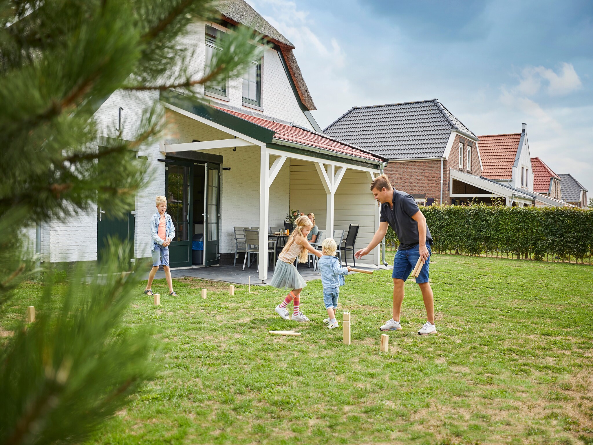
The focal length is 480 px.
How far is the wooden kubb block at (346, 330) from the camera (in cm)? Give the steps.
Edge pixels: (346, 311), (346, 344)
Actual span ~ 36.7 cm
Apparent span = 344 - 311 = 33 px
Depth = focal length * actual span / apparent span = 480 * 36.7 / 33 = 533.8 cm
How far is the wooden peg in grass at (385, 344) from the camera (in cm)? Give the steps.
Edge pixels: (384, 333), (384, 352)
Actual span ~ 19.9 cm
Apparent span = 352 - 333 = 19 px
Depth = focal length * actual span / apparent span = 480 * 19.9 / 19 = 502.7 cm
